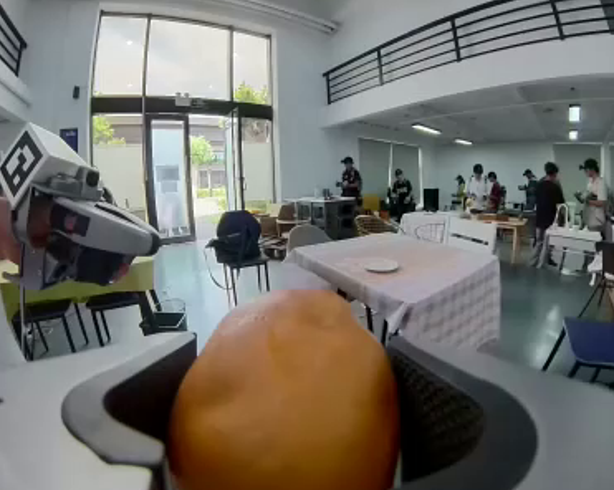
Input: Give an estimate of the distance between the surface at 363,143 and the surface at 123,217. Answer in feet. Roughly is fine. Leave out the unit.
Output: 22
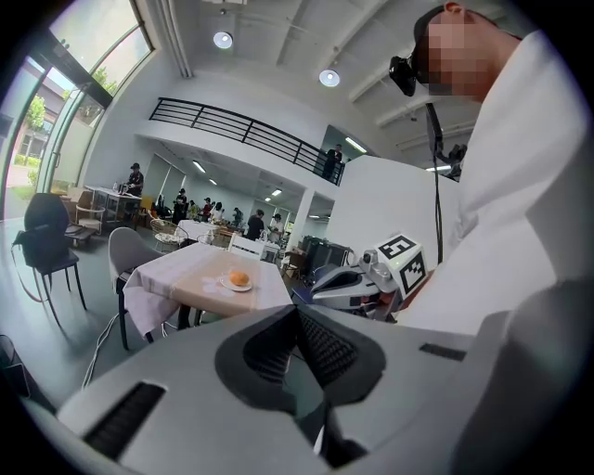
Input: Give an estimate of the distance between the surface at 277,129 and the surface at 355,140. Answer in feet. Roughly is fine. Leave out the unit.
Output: 10
